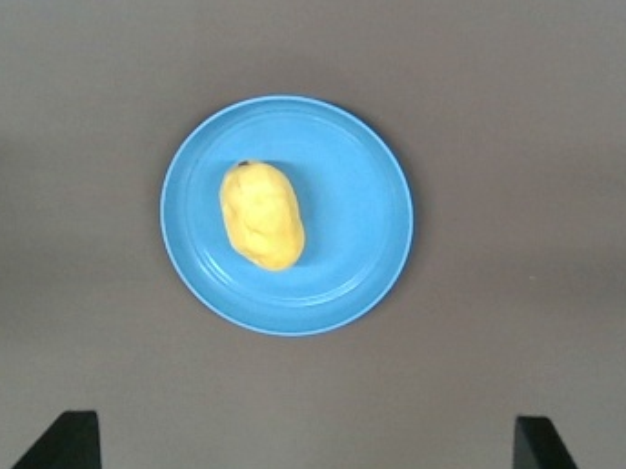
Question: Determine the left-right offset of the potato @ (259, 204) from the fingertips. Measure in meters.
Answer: left: 0.058 m

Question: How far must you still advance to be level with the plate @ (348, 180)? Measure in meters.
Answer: approx. 0.397 m

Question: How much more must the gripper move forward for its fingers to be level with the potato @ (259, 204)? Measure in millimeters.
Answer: approx. 350 mm

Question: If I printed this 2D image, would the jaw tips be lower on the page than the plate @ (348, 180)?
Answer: yes

